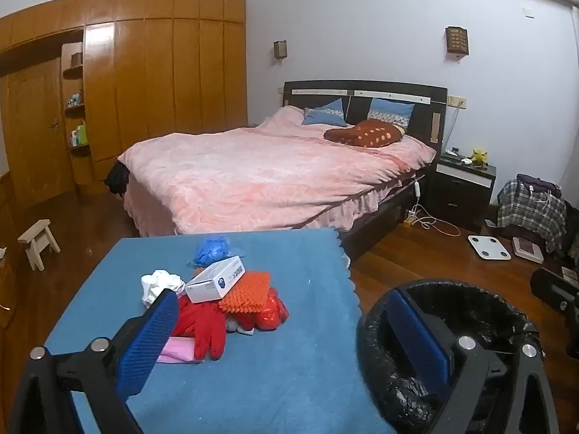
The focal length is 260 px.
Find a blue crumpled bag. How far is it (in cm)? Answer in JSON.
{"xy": [211, 251], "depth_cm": 53.0}
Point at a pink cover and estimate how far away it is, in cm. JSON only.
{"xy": [266, 173], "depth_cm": 103.2}
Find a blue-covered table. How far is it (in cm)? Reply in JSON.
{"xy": [241, 370], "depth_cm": 31.1}
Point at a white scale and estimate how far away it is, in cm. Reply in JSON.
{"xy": [488, 249], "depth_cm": 132.4}
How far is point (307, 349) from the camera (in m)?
0.347
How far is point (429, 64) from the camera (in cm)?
168.4
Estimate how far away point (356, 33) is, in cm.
205.5
